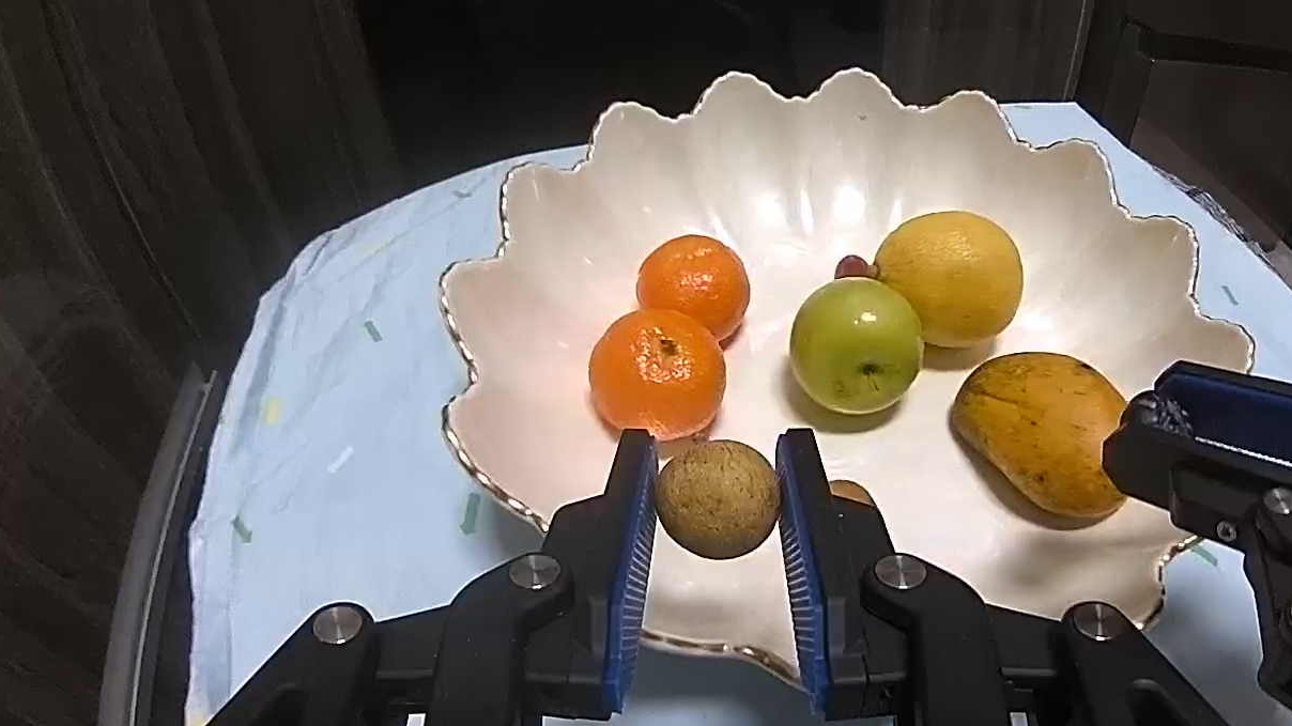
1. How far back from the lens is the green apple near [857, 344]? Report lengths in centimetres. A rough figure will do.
22 cm
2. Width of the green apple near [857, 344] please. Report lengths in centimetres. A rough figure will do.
5 cm
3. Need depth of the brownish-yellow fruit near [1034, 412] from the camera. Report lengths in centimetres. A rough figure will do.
20 cm
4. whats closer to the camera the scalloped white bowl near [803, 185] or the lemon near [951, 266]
The lemon
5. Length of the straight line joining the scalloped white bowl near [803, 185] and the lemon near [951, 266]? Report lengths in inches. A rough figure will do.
4 in
